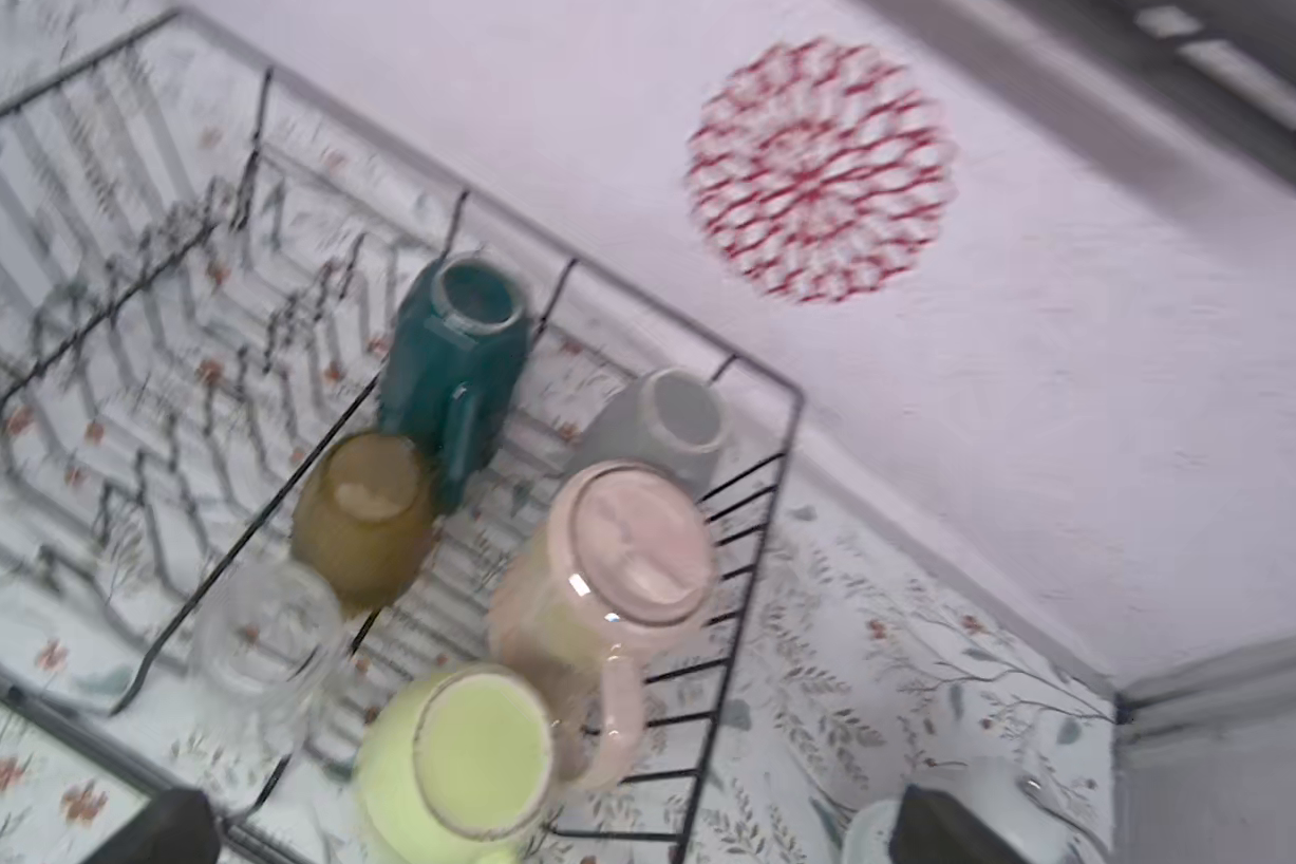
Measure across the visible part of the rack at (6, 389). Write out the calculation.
True span ≈ 46.8 cm
Edge pixels: (66, 742), (428, 162)
Span in the image = √((428 - 66)² + (742 - 162)²) = 684 px
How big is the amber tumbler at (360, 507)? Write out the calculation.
True span ≈ 6.9 cm
Edge pixels: (316, 463), (419, 566)
Span in the image = √((419 - 316)² + (566 - 463)²) = 146 px
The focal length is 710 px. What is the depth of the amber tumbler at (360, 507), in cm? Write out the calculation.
Distance from the camera = focal length · true span / span in the image = 710 · 6.9 / 146 = 33.6 cm
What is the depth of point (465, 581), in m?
0.448
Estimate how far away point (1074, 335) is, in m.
0.459
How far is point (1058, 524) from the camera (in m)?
0.540
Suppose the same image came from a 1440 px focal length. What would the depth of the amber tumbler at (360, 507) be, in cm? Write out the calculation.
Distance from the camera = focal length · true span / span in the image = 1440 · 6.9 / 146 = 68.1 cm
